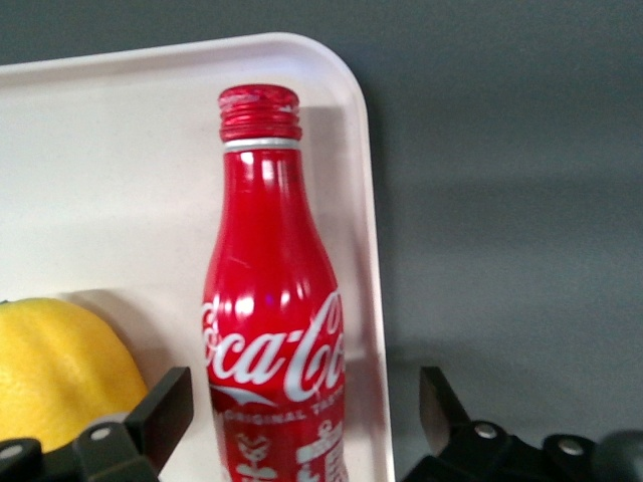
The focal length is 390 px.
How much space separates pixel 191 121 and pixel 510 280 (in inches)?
6.14

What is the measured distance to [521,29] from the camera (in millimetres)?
156

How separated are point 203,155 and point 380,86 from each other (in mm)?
81

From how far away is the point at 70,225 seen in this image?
175mm

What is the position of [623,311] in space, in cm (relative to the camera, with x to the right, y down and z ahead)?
(13.2, 3.1, 17.0)

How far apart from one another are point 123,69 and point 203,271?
93mm

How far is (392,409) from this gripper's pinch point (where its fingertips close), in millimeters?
56

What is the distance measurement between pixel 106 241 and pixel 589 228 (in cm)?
21.3

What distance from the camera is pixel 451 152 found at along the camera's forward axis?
0.538 feet

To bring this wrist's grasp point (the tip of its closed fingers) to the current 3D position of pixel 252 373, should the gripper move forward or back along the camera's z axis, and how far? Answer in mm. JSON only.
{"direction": "back", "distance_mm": 32}

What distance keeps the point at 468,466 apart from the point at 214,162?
14.3cm

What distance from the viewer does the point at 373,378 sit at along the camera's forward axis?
0.18m

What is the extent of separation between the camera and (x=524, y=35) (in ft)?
0.51

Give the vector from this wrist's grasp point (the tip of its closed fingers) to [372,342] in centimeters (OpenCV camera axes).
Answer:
(3.0, -0.8, 1.9)

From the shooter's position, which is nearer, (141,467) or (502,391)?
(141,467)

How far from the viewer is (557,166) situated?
0.16 meters

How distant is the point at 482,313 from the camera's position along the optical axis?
173 millimetres

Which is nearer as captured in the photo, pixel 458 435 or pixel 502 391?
pixel 458 435

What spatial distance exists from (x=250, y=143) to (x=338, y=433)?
106 mm

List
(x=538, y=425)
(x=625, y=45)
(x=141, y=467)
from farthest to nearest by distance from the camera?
(x=538, y=425)
(x=625, y=45)
(x=141, y=467)

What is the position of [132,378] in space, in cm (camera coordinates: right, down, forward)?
(-8.0, 5.6, 15.7)

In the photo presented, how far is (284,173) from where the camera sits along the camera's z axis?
127 mm

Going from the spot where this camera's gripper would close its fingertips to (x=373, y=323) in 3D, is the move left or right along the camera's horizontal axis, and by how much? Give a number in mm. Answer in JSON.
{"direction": "right", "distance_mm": 30}

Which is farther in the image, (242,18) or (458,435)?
(242,18)

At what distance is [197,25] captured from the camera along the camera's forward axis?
0.530ft

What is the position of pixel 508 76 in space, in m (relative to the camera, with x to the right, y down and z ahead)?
(0.075, -0.068, 0.158)

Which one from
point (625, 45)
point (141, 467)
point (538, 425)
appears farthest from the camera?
point (538, 425)
